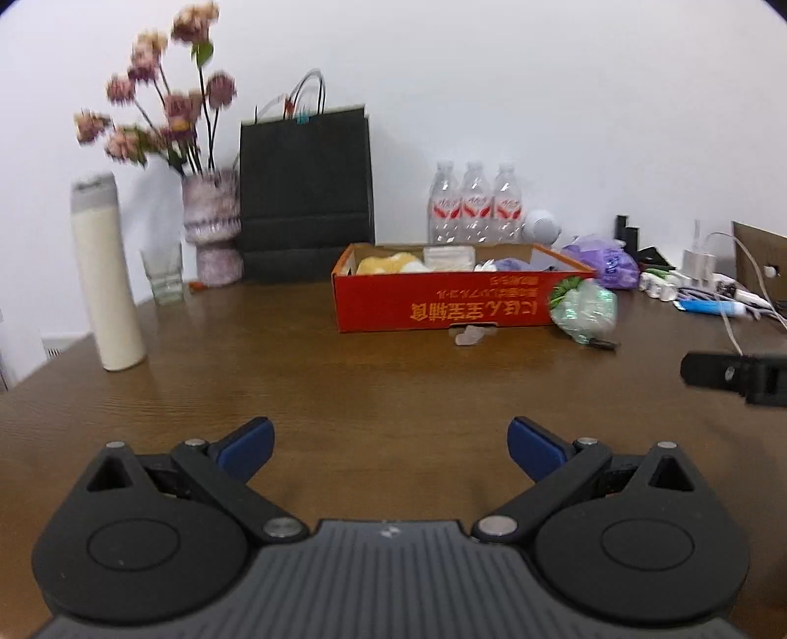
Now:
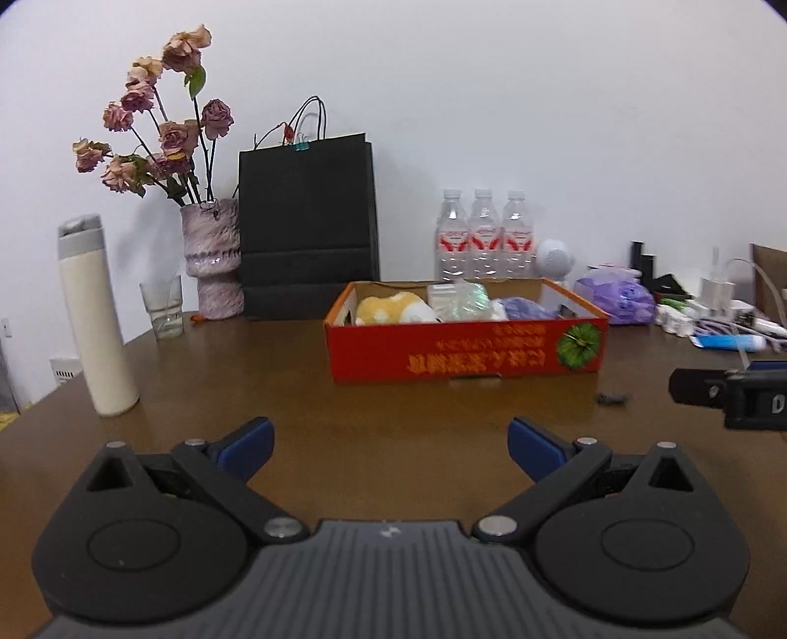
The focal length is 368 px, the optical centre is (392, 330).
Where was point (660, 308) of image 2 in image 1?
[644, 276]
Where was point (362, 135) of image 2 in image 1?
[361, 110]
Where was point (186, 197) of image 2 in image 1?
[187, 167]
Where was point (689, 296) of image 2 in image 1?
[672, 267]
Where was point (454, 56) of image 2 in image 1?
[448, 37]
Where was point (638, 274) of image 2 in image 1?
[623, 244]
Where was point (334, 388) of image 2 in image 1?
[339, 336]
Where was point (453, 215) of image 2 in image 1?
[445, 185]
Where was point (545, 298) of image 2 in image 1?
[535, 260]
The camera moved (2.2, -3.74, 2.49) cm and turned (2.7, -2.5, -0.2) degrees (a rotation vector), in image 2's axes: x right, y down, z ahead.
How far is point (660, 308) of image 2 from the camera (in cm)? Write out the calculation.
Same point in image 1: (644, 276)
Lens distortion: too large to triangulate
Estimated depth: about 52.7 cm
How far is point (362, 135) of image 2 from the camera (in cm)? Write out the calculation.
Same point in image 1: (361, 110)
Lens distortion: too large to triangulate
Estimated depth: about 54.9 cm
